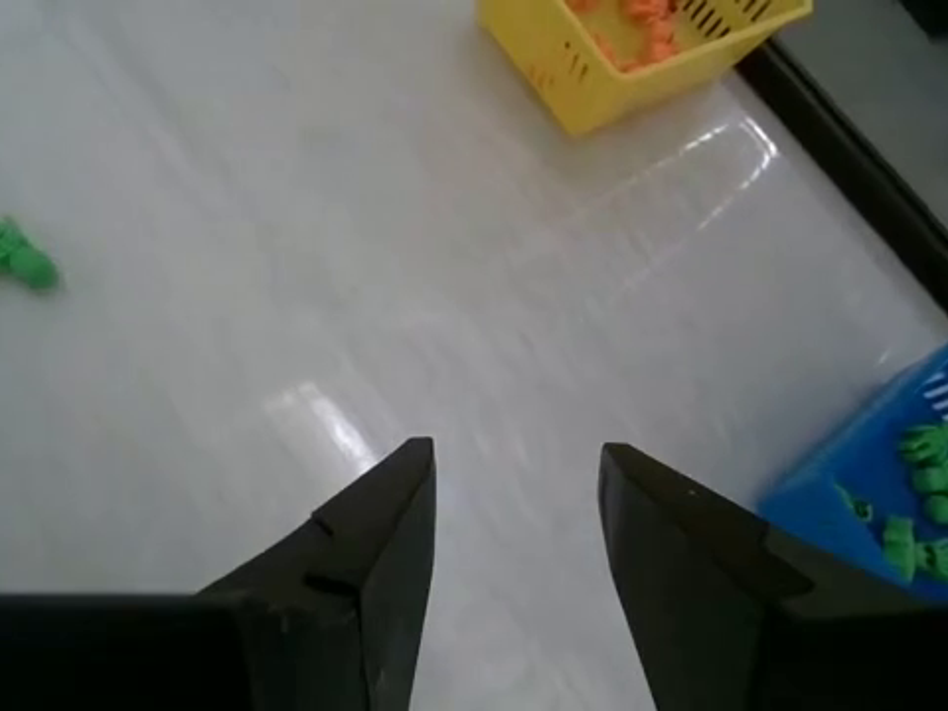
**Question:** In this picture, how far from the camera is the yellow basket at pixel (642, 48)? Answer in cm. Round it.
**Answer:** 36 cm

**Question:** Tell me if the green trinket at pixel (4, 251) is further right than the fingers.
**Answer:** no

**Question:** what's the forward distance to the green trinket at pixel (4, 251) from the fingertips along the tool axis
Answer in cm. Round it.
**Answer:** 13 cm

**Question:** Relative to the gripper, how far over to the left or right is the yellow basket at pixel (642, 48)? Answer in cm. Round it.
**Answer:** 9 cm right

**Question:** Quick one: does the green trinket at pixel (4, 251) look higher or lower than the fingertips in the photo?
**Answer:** higher

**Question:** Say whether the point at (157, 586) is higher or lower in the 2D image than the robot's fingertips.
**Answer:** lower

